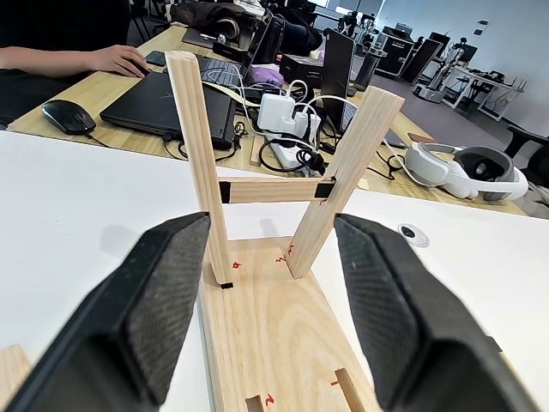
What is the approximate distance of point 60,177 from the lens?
0.37 meters

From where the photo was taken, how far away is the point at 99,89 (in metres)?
0.63

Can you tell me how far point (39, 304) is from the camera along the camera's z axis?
245mm

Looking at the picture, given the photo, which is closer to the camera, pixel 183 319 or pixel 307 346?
pixel 183 319

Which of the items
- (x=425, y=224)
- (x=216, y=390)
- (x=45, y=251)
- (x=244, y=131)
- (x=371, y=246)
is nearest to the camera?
(x=371, y=246)

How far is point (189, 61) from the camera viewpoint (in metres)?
0.17

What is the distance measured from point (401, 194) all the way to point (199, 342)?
55.1cm

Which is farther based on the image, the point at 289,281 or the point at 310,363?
the point at 289,281

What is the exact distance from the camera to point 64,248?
0.964 feet

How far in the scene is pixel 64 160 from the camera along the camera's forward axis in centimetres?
39.8

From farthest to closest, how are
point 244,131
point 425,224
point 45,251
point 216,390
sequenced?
point 244,131
point 425,224
point 45,251
point 216,390

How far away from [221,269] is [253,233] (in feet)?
0.42

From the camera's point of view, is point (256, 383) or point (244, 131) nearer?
point (256, 383)

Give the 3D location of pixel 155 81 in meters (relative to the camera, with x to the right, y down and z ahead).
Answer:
(-0.309, -0.345, 0.690)

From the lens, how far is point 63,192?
1.156 ft

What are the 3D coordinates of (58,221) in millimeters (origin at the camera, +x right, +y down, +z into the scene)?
(-260, 11, 317)

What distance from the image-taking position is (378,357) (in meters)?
0.07

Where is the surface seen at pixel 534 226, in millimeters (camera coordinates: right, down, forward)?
(658, 34, 649)

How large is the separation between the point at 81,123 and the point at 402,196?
26.63 inches

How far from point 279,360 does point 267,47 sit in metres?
1.11

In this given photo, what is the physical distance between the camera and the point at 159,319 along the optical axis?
62 millimetres

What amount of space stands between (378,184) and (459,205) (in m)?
0.20

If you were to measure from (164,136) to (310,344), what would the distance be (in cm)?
46.0
